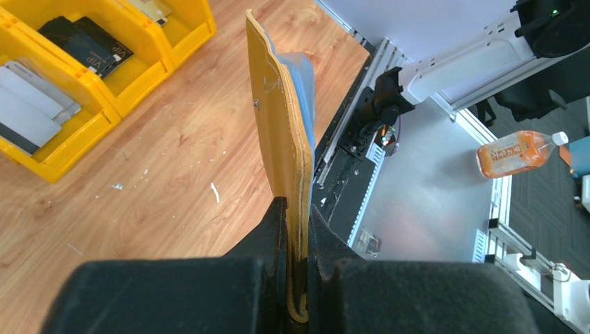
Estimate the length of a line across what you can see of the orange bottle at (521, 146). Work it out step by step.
Physical size ≈ 10.3 cm
Endpoints: (517, 131), (527, 169)
Size in pixels = sqrt((527 - 517)^2 + (169 - 131)^2) = 39 px
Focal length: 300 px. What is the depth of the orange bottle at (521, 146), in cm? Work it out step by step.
Distance from the camera = focal length * physical size / size in pixels = 300 * 10.3 / 39 = 79.2 cm
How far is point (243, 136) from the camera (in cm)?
53.9
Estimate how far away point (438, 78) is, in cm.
50.6
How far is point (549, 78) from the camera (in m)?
1.946
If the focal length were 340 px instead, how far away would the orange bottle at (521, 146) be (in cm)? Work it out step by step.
Distance from the camera = focal length * physical size / size in pixels = 340 * 10.3 / 39 = 89.8 cm
